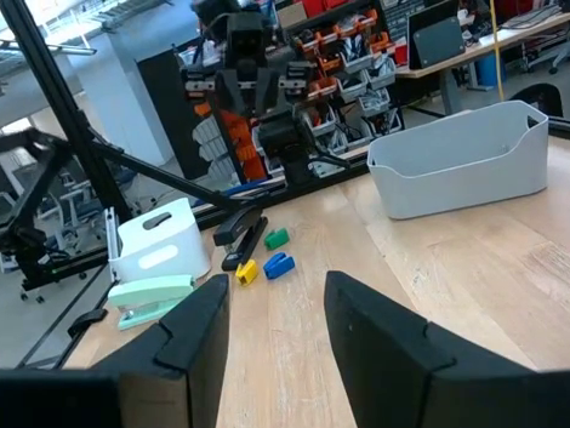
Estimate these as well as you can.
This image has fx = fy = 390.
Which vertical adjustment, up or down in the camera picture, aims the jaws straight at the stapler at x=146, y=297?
down
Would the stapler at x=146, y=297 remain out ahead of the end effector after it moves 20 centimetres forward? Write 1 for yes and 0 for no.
1
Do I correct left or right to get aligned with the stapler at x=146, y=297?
left
